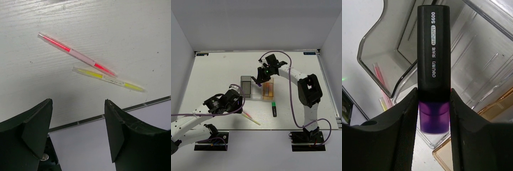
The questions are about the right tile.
the purple-capped highlighter located at (432, 53) forward offset from the jaw tips along the tool axis ... 1.1 centimeters
gripper lateral delta to the smoky grey bin located at (390, 39) ... Left 7.4 centimeters
TCP approach distance the smoky grey bin located at (390, 39) ... 12.2 centimeters
